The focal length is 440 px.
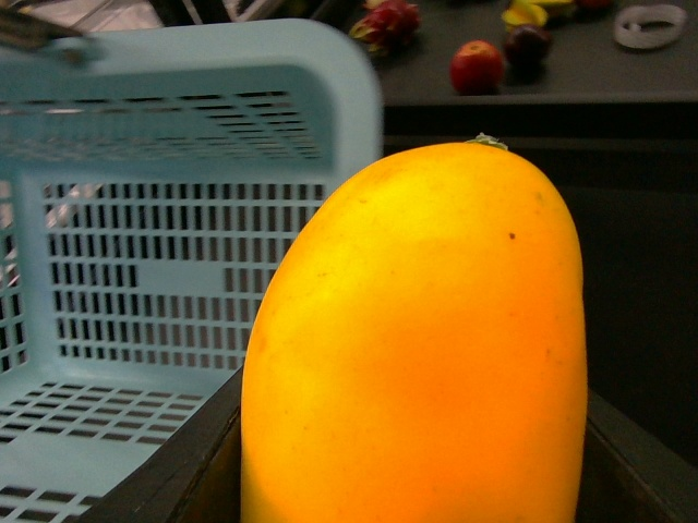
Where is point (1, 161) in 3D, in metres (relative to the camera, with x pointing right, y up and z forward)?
(-0.296, 0.089, 0.365)

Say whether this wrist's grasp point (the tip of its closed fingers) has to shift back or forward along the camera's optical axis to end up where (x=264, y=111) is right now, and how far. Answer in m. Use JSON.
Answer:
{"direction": "forward", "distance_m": 0.121}

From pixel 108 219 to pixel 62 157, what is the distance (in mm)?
61

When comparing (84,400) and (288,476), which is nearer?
(288,476)

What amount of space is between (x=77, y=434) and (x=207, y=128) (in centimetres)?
26.8

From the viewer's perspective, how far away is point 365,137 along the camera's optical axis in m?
0.173

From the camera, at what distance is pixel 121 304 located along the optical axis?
1.325 feet

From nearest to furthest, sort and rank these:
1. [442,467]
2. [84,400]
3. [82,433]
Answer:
[442,467]
[82,433]
[84,400]

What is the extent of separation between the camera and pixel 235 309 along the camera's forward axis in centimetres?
39.1

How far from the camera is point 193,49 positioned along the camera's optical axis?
0.173 metres

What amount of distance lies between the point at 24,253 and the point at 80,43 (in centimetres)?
30.6

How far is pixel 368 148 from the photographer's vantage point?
17.4 cm

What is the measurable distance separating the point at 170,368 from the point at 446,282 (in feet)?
1.287

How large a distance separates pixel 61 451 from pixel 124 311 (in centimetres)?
13.0

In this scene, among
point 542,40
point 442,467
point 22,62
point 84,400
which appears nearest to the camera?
point 442,467

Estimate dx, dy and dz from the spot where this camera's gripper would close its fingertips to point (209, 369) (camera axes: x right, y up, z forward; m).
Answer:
(-0.136, -0.072, 0.296)

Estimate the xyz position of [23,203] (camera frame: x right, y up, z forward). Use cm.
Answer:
(-29.5, 5.7, 38.9)

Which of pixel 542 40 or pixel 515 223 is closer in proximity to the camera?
pixel 515 223

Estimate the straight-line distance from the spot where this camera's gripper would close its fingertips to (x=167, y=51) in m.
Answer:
0.155

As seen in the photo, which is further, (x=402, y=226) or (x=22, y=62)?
(x=22, y=62)

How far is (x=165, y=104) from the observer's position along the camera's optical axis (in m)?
0.211

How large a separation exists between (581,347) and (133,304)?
41.0 cm

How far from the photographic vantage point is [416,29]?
98.0 centimetres

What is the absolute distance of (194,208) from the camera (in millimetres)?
377

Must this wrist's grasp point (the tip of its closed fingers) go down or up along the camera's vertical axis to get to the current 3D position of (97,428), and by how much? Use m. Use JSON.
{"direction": "down", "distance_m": 0.107}

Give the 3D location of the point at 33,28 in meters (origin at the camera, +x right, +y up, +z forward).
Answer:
(-0.119, 0.089, 0.162)

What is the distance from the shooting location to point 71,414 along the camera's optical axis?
0.360 m
